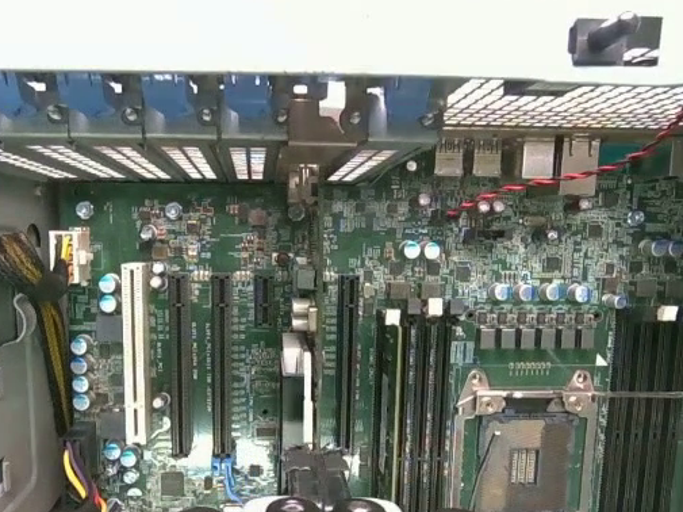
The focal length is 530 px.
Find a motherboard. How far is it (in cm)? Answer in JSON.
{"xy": [442, 320], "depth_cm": 25.5}
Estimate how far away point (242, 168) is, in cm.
20.4
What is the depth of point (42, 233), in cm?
24.3
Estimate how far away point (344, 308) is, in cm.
25.4
